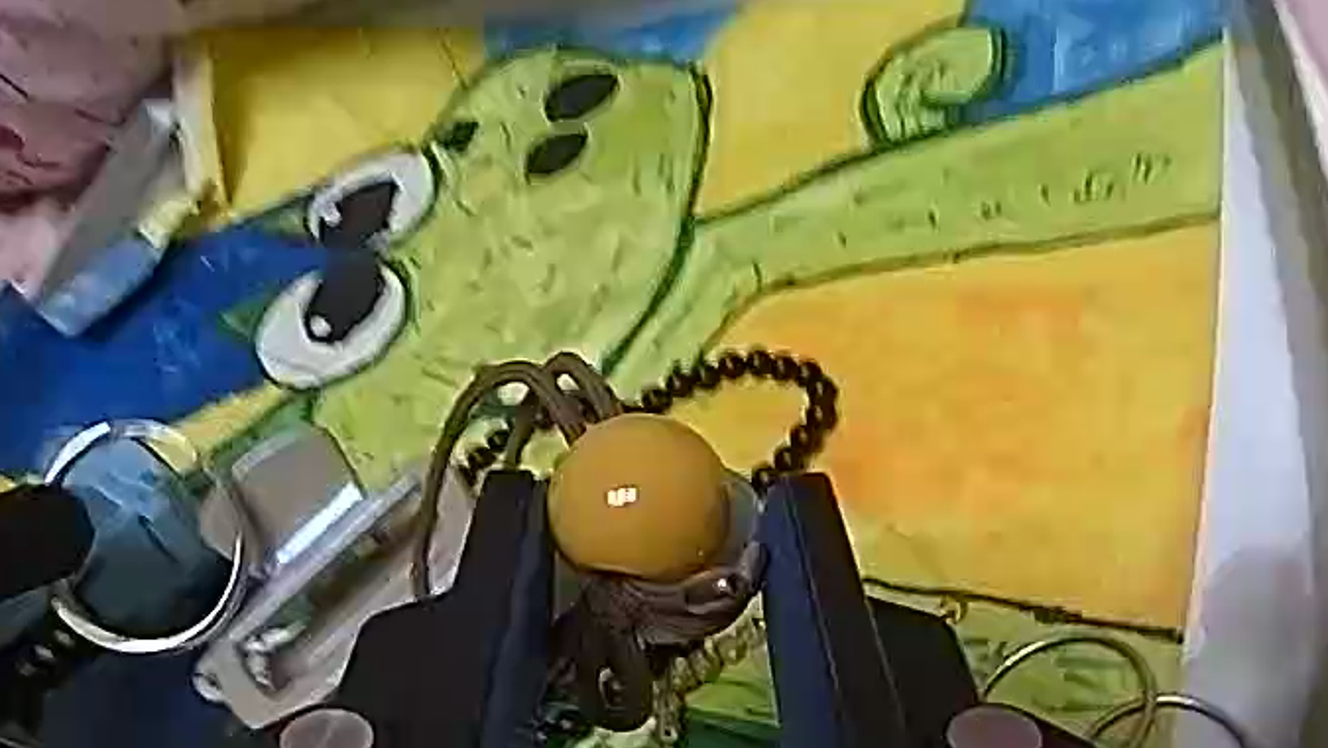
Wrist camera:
grip width for the yellow bead at pixel (634, 497) = 1.8 cm.
camera depth of the yellow bead at pixel (634, 497) = 11.5 cm.
